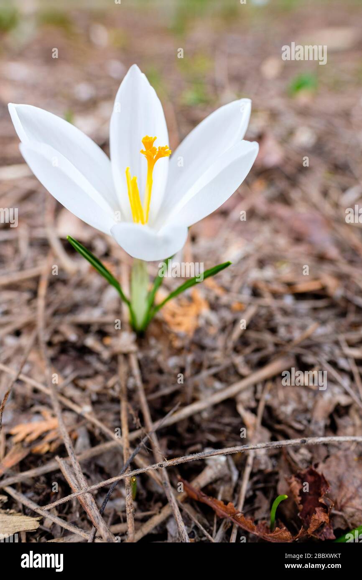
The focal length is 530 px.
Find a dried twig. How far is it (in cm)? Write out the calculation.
Position in the image: (157, 449)
Edge pixels: (129, 355), (185, 541)
Apparent size = √((185 − 129)² + (541 − 355)²) = 194 px
True size ≈ 5.0 cm
Depth = focal length × true size ÷ apparent size = 530 × 5.0 ÷ 194 = 13.7 cm
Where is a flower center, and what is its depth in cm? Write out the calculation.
Position in the image: (132, 181)
Edge pixels: (135, 222), (154, 137)
Apparent size = √((154 − 135)² + (222 − 137)²) = 87 px
True size ≈ 2.2 cm
Depth = focal length × true size ÷ apparent size = 530 × 2.2 ÷ 87 = 13.4 cm
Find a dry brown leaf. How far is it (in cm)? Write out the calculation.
Position in the image: (239, 516)
Edge pixels: (180, 480), (291, 540)
Apparent size = √((291 − 180)² + (540 − 480)²) = 126 px
True size ≈ 3.0 cm
Depth = focal length × true size ÷ apparent size = 530 × 3.0 ÷ 126 = 12.6 cm
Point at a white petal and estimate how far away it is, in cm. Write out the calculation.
Position in the image: (131, 135)
Edge pixels: (134, 64), (150, 222)
Apparent size = √((150 − 134)² + (222 − 64)²) = 159 px
True size ≈ 4.3 cm
Depth = focal length × true size ÷ apparent size = 530 × 4.3 ÷ 159 = 14.3 cm
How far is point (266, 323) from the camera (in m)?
0.17
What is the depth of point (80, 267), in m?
0.19
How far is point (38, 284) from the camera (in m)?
0.18
